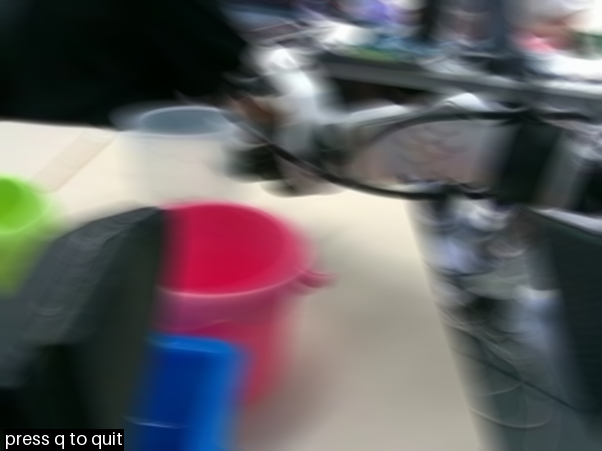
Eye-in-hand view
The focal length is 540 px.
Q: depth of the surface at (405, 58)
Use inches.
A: roughly 45.2 inches
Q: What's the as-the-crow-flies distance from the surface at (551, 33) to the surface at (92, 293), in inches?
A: roughly 63.9 inches
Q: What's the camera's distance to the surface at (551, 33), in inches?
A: roughly 56.2 inches
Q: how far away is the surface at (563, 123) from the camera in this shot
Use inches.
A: roughly 12.4 inches
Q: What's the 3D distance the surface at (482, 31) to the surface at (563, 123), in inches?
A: roughly 42.1 inches
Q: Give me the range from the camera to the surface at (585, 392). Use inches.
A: roughly 3.1 inches
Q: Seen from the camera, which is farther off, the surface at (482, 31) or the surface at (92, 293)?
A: the surface at (482, 31)
